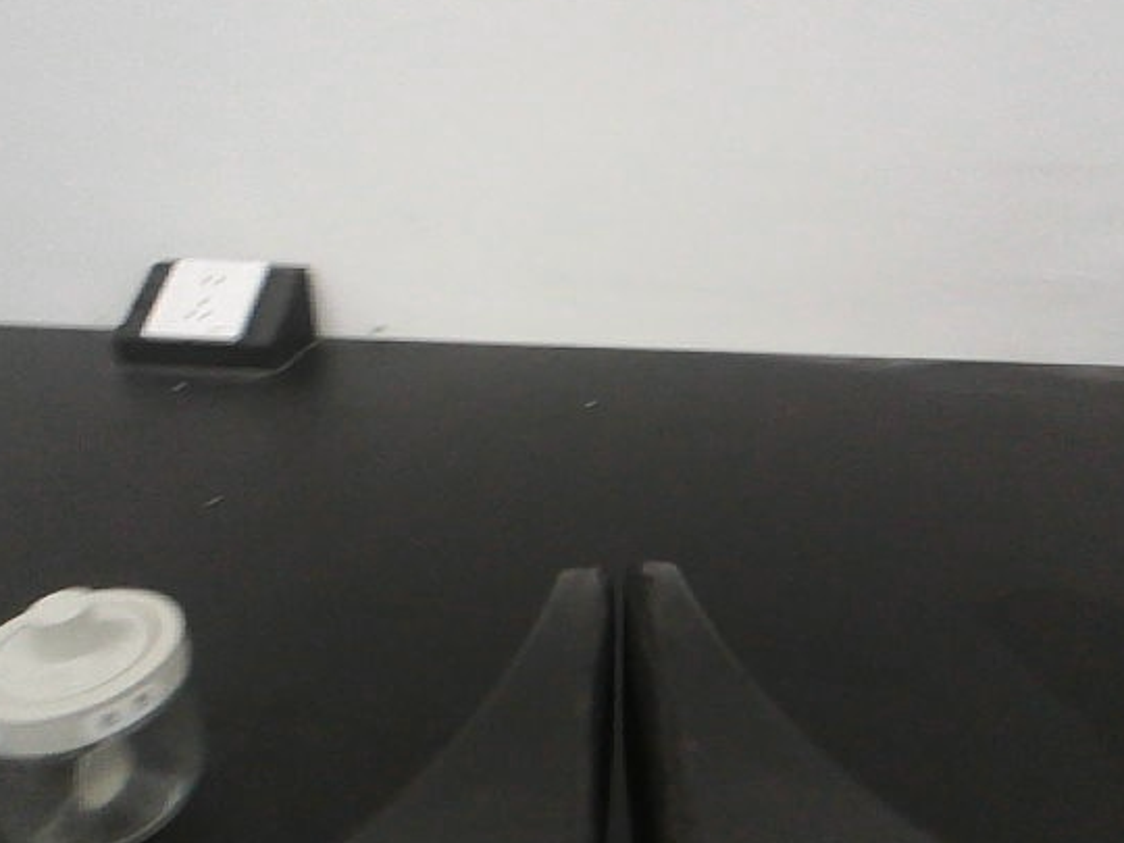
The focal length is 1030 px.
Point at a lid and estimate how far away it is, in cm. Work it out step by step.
Position in the image: (71, 673)
Edges: (51, 595), (88, 745)
Span in the image = √((88 - 51)² + (745 - 595)²) = 154 px
Physical span ≈ 6.1 cm
Depth = focal length · physical span / span in the image = 1030 · 6.1 / 154 = 40.8 cm
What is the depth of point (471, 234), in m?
0.903
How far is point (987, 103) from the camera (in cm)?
80.0
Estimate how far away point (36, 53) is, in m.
0.892
